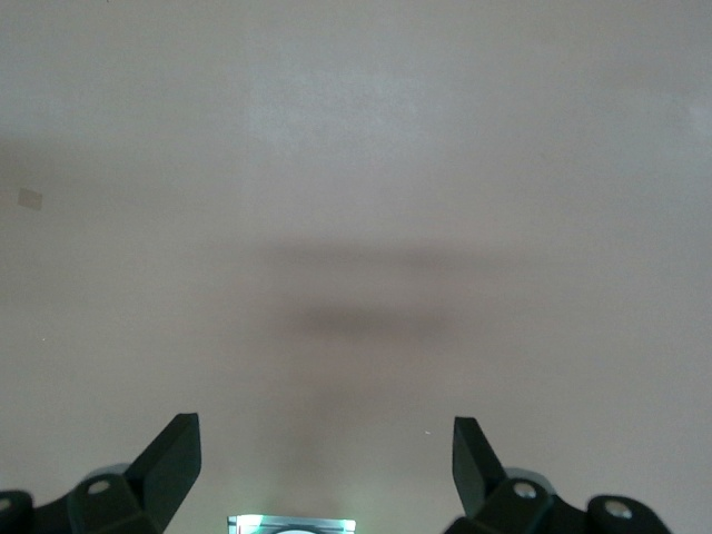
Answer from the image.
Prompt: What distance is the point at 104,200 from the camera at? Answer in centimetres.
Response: 54.8 cm

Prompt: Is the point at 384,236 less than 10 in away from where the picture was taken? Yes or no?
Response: no

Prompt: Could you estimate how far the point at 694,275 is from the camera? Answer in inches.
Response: 22.8 in

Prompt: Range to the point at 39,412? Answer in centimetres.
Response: 61.8 cm

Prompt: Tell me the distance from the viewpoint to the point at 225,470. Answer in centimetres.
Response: 64.4 cm

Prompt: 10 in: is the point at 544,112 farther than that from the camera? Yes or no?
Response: yes

